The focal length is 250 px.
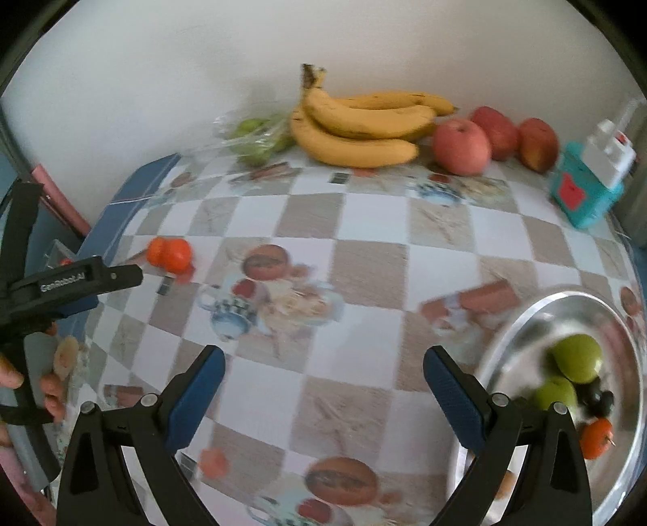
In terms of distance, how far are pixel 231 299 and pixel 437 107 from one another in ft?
1.070

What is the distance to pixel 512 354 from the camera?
138 mm

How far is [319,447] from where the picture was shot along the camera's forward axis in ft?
0.480

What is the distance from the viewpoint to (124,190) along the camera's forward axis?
1.514ft

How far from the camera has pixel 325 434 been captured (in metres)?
0.151

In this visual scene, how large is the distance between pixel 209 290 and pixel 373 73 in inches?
14.52

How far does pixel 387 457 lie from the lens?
13.4cm

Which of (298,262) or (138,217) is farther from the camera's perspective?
(138,217)

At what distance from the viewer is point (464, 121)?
0.681 ft

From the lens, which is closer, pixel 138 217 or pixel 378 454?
pixel 378 454

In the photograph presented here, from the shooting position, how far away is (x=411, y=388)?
15.6cm

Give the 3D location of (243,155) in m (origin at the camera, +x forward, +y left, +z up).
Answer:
(0.308, 0.112, 0.173)

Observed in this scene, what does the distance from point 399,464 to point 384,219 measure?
0.208 m

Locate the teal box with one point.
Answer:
(582, 194)

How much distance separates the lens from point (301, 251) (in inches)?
9.09

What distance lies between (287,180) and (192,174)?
0.706 ft

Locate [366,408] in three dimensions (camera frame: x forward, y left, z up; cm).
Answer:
(15.5, -3.1, -9.1)

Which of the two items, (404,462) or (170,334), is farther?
(170,334)
